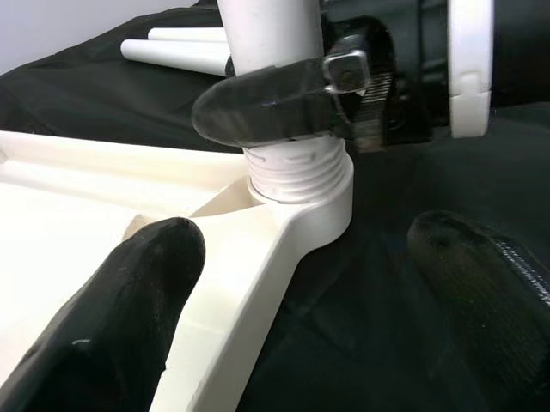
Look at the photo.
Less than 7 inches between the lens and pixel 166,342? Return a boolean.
True
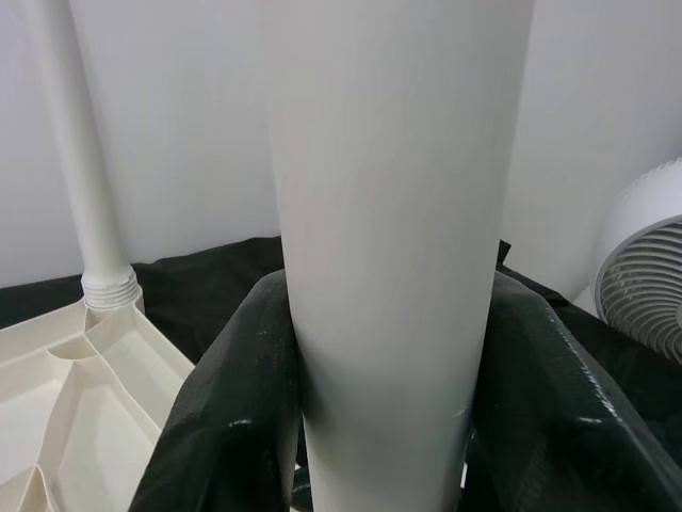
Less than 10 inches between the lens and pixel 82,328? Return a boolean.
False
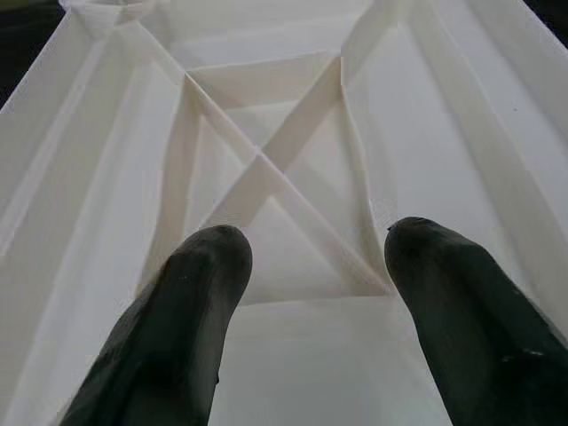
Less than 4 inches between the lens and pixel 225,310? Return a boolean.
True
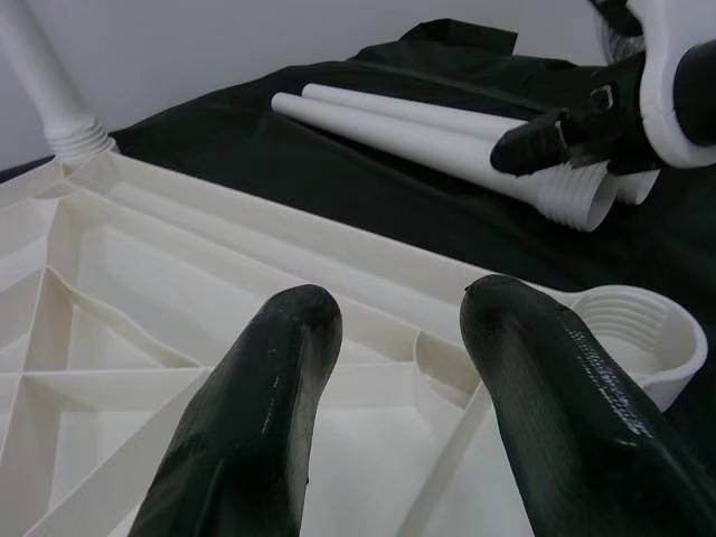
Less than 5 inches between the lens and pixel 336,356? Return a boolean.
True
